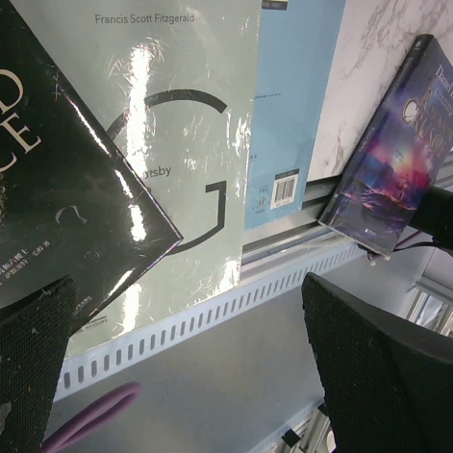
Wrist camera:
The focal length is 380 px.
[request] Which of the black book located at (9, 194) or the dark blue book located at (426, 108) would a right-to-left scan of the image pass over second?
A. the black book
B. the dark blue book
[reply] A.
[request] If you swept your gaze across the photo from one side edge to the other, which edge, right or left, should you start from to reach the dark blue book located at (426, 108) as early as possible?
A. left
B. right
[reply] B.
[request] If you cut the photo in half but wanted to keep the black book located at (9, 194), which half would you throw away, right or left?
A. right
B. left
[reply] A.
